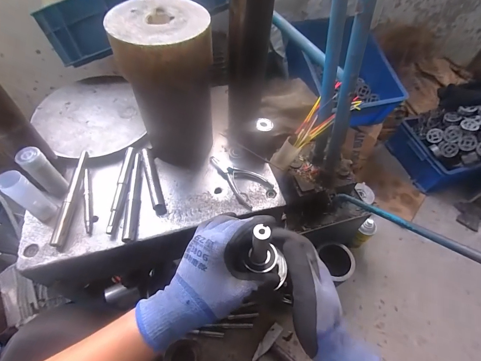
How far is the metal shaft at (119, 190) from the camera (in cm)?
49.7
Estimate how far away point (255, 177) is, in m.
0.530
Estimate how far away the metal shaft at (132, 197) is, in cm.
49.4
